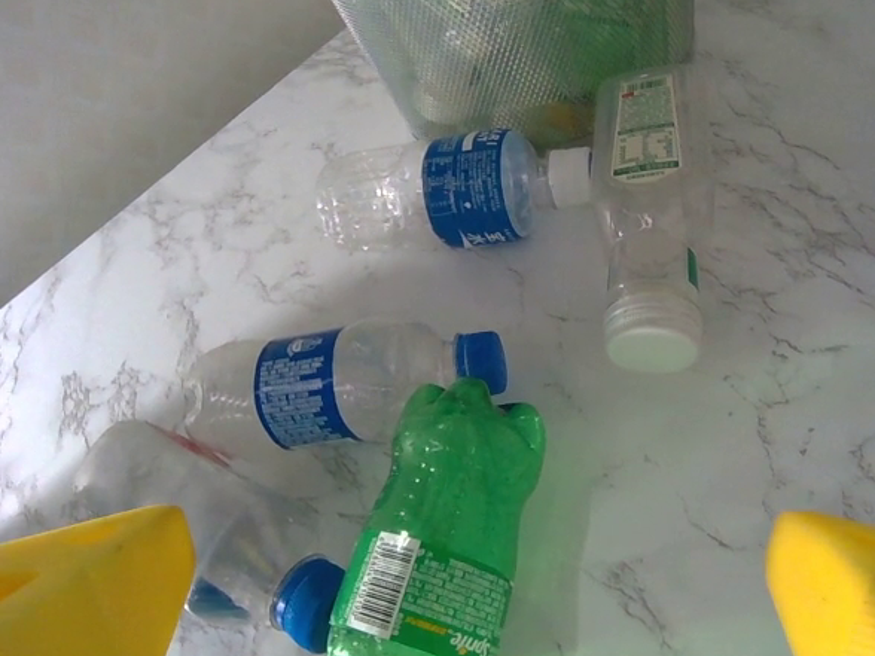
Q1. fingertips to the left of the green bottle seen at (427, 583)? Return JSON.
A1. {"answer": false}

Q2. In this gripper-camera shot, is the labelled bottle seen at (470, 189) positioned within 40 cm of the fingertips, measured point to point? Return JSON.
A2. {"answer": true}

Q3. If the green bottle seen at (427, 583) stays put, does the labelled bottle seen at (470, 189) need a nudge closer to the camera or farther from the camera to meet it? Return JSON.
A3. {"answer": "closer"}

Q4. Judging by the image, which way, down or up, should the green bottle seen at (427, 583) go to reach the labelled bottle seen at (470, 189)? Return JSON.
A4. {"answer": "up"}

